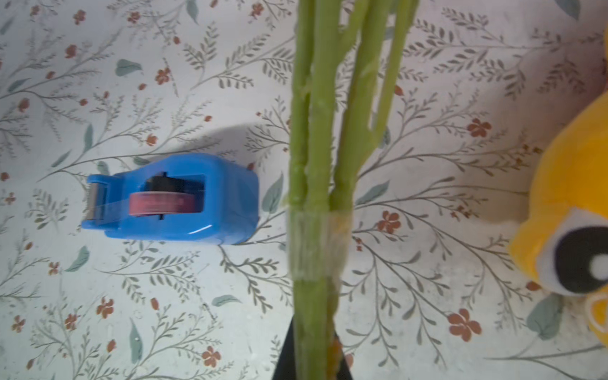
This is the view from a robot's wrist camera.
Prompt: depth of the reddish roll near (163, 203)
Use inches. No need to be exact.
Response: 6 in.

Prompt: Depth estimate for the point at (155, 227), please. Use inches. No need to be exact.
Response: It's roughly 6 in from the lens.

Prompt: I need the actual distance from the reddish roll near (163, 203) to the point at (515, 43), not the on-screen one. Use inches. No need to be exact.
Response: Roughly 11 in in a straight line.

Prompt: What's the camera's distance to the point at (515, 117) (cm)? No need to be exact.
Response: Around 17 cm.

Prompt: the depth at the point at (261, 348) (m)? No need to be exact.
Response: It's about 0.18 m away.

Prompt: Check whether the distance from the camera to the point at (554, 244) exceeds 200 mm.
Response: No

